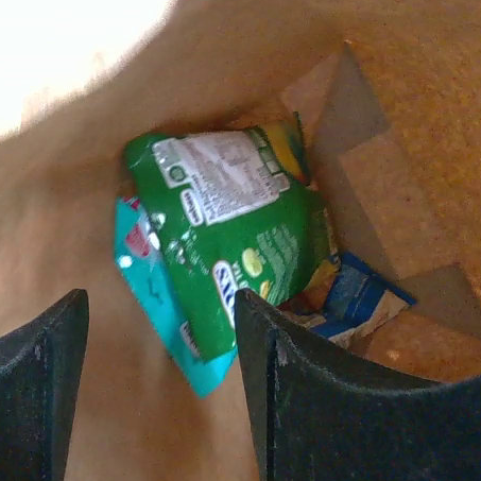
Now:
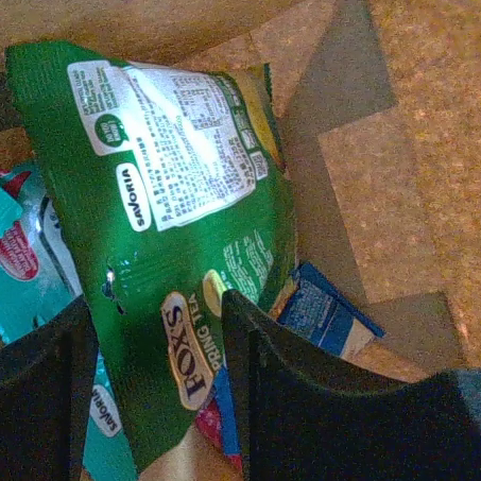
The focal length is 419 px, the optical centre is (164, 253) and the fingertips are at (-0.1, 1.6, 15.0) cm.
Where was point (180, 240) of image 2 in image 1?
[223, 230]
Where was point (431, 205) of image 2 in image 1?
[431, 196]
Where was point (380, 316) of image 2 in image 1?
[411, 288]
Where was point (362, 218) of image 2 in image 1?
[382, 212]
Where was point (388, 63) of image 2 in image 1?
[377, 100]
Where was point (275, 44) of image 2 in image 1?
[298, 98]
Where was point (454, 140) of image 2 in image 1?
[431, 147]
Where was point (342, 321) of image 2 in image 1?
[373, 292]
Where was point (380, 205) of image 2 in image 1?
[393, 201]
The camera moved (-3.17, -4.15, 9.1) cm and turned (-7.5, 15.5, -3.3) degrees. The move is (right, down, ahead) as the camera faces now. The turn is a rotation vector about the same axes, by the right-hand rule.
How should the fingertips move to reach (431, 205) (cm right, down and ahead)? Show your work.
Same point in image 1: (431, 196)
Lens distortion: small
Corrected for the turn = (431, 196) rotated by (7.5, -15.5, 3.3) degrees = (300, 160)
Parallax in x = 300 - 431 = -131 px
Pixels from centre = 300 - 164 = 136 px
Depth = (focal length × move right - pixels from centre × move ahead) / parallax = (419 × (-3.17) - 136 × 9.1) / (-131) = (-1328.23 - 1237.6) / (-131) = -2565.83 / (-131) = 19.6 cm
Right of the camera ≈ 12.7 cm
Down from the camera ≈ -2.3 cm
Offset = (right, down, depth) - fingertips = (12.7, -2.3, 19.6) - (-0.1, 1.6, 15.0) = (12.8, -3.9, 4.6) cm
Would closing now pinch that exact spot? no
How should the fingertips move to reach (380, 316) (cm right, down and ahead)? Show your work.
Same point in image 1: (411, 288)
Lens distortion: small
Corrected for the turn = (411, 288) rotated by (7.5, -15.5, 3.3) degrees = (275, 242)
Parallax in x = 275 - 380 = -105 px
Pixels from centre = 275 - 164 = 111 px
Depth = (focal length × move right - pixels from centre × move ahead) / parallax = (419 × (-3.17) - 111 × 9.1) / (-105) = (-1328.23 - 1010.1) / (-105) = -2338.33 / (-105) = 22.3 cm
Right of the camera ≈ 11.7 cm
Down from the camera ≈ 3.4 cm
Offset = (right, down, depth) - fingertips = (11.7, 3.4, 22.3) - (-0.1, 1.6, 15.0) = (11.8, 1.8, 7.3) cm
Would closing now pinch that exact spot? no
